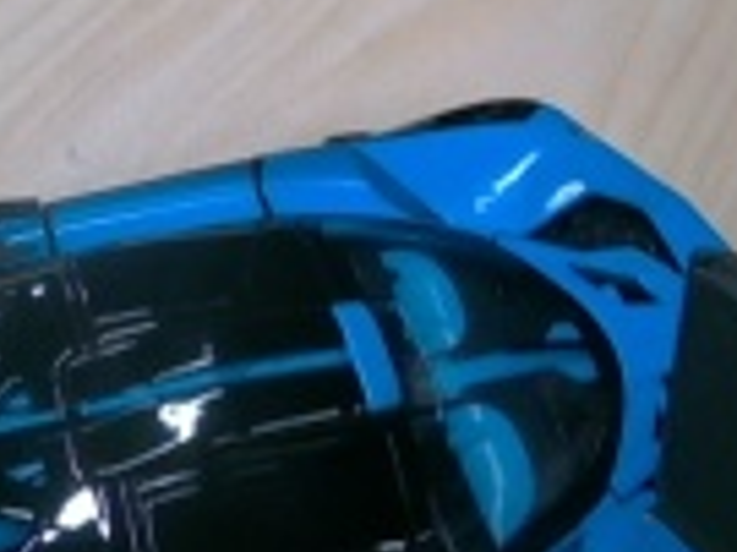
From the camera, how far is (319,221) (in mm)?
132

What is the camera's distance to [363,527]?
11.3 centimetres

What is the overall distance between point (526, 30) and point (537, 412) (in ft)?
0.27

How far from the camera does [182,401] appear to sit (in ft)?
0.36

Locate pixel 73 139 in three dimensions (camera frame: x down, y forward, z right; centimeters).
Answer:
(-1.9, 16.1, -4.1)

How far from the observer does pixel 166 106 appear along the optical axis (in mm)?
168

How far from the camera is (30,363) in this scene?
0.11 metres

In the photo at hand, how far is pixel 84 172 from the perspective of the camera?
0.522ft

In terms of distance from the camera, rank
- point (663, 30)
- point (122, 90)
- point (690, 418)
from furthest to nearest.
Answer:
point (663, 30), point (122, 90), point (690, 418)

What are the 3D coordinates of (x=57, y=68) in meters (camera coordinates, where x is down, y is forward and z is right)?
(-0.030, 0.166, -0.045)

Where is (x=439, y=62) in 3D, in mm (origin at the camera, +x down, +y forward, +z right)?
(-32, 184, 10)

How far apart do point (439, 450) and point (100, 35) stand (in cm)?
8.7

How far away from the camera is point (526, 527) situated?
12.3 centimetres

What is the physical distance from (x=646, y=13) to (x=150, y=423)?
0.409ft

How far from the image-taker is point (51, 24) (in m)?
0.17

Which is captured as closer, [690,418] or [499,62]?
[690,418]

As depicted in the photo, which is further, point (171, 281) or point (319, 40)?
point (319, 40)

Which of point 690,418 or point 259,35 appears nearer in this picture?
point 690,418

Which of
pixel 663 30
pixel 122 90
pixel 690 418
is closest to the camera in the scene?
pixel 690 418

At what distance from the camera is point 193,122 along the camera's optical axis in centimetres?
16.8

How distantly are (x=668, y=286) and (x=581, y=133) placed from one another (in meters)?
0.02

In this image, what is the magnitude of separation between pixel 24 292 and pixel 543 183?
64 millimetres

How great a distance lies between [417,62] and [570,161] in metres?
0.04
